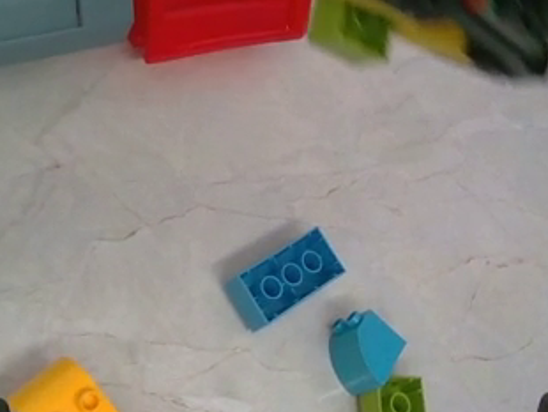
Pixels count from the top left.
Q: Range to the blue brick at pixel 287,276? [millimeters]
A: roughly 398 mm
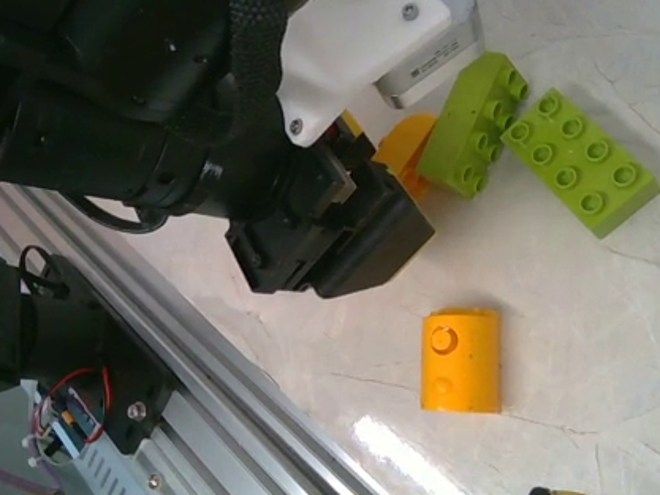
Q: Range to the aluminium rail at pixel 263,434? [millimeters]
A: roughly 365 mm
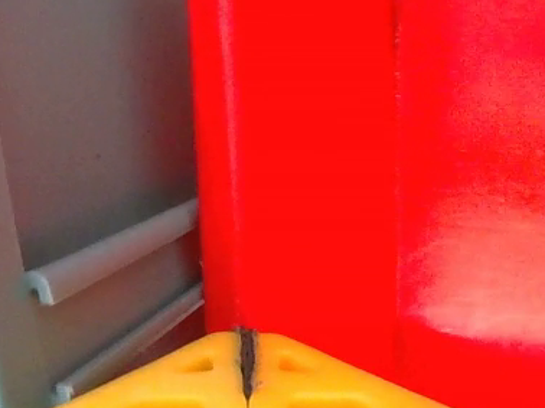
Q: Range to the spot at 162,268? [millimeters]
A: roughly 95 mm
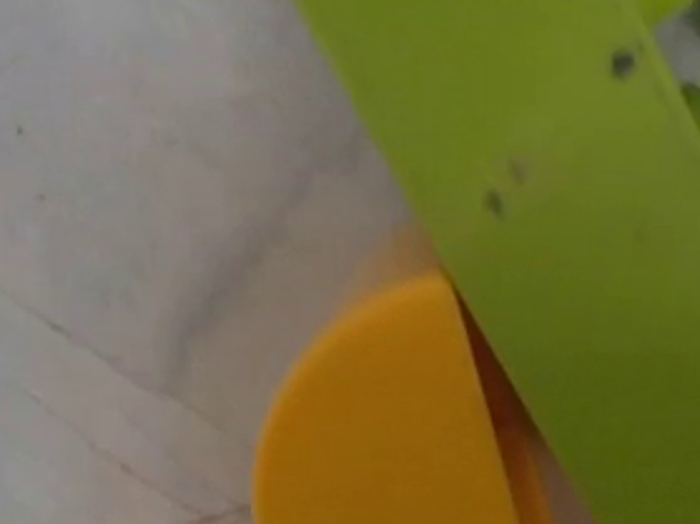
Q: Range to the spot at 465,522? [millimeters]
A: roughly 70 mm
